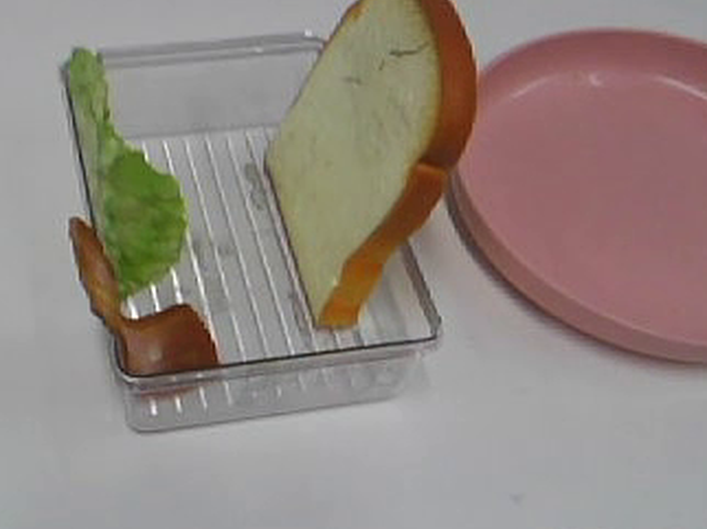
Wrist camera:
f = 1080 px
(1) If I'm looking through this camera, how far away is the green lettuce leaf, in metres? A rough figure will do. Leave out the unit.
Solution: 0.51
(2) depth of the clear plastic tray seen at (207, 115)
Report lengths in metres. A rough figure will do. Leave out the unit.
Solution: 0.55
